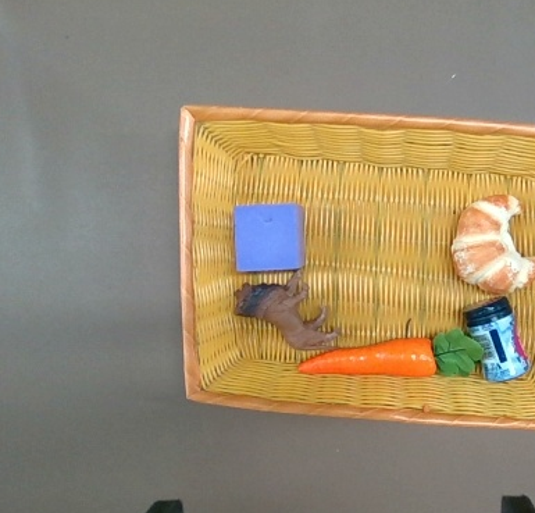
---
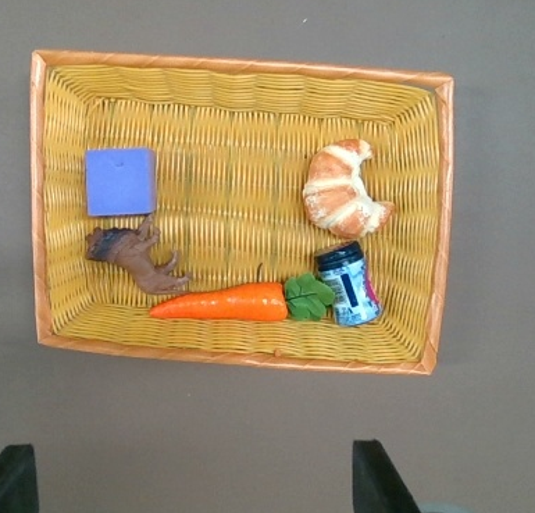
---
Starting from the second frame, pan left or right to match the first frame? Left.
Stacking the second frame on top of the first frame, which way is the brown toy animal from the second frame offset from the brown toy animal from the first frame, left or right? Left.
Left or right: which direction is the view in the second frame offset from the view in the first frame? Right.
